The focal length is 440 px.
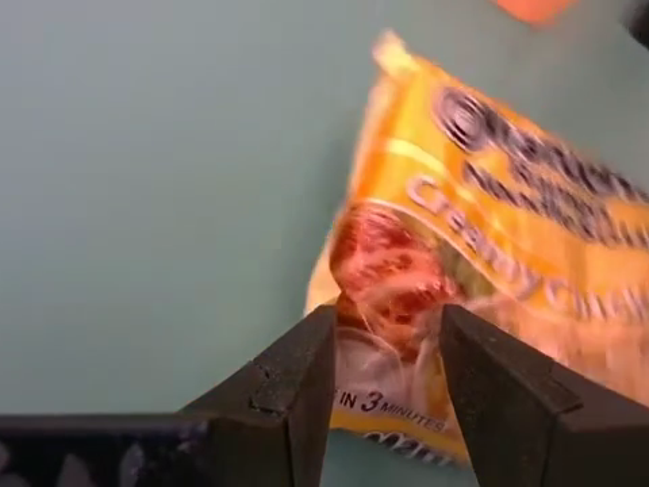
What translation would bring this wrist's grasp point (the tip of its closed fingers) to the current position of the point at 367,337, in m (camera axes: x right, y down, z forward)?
(-0.007, 0.001, -0.008)

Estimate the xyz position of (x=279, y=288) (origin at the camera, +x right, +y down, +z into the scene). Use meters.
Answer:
(-0.012, 0.013, 0.124)

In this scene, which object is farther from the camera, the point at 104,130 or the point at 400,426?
the point at 104,130

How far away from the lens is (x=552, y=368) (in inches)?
2.71

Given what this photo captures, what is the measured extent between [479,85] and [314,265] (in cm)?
12.3

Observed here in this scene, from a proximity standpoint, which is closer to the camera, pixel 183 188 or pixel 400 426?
pixel 400 426

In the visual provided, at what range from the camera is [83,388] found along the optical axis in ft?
0.33

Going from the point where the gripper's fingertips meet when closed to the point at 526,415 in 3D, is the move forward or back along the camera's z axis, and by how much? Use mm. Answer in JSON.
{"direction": "back", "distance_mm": 46}

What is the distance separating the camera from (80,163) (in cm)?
12.2

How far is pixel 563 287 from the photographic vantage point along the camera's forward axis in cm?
11.1

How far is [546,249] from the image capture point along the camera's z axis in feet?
0.37

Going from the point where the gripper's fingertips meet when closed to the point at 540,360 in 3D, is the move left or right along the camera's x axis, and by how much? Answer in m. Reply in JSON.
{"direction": "right", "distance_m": 0.020}

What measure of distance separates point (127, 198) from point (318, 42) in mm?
97

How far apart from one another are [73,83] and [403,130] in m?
0.10

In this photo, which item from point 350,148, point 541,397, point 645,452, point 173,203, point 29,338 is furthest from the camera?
point 350,148

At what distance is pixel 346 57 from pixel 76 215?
11.3cm

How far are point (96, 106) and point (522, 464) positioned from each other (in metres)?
0.14

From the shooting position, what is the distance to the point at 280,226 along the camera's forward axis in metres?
0.13

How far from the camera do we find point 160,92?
0.14m

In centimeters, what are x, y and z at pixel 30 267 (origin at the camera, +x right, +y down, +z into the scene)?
(-7.0, 0.6, 10.7)

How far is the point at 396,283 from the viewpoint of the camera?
0.333ft

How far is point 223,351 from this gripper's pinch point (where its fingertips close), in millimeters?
43

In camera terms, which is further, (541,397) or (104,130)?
(104,130)

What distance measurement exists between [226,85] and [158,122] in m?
0.03

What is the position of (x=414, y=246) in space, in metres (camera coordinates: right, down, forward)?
(0.022, 0.001, 0.103)

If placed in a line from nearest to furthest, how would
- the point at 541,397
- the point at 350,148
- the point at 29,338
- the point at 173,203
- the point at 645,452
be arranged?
the point at 645,452 → the point at 541,397 → the point at 29,338 → the point at 173,203 → the point at 350,148

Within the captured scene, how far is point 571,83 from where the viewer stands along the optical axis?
219mm
